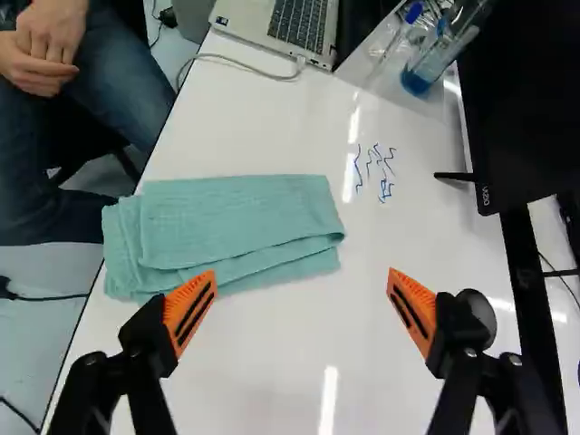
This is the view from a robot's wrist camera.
Side to side, the width of the green towel is about 138 millimetres.
The longest side of the green towel is approximately 260 millimetres.
Relative to the camera, the black monitor at (520, 67) sits at a depth of 322 millimetres.
